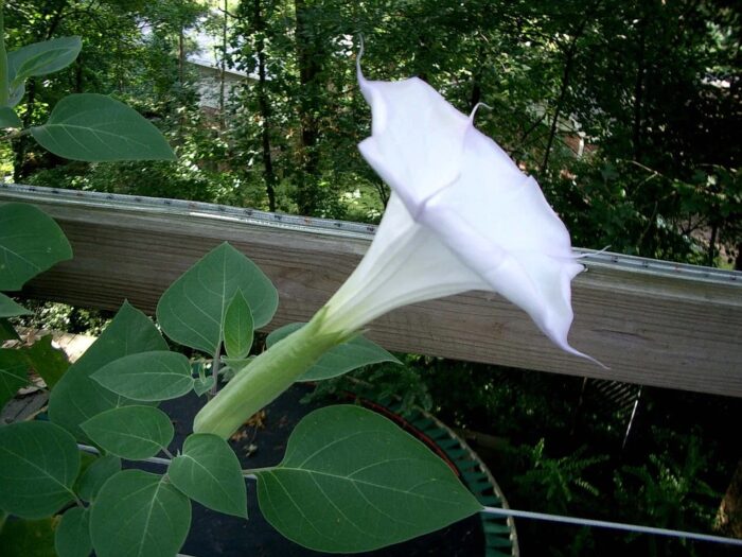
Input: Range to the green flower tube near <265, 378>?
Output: 47.4 cm
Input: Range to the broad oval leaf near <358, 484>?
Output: 51.4 cm
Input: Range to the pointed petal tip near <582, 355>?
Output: 42.8 cm
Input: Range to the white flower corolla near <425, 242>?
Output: 42.2 cm
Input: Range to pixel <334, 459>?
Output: 52.2 cm
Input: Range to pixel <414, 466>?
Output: 51.5 cm
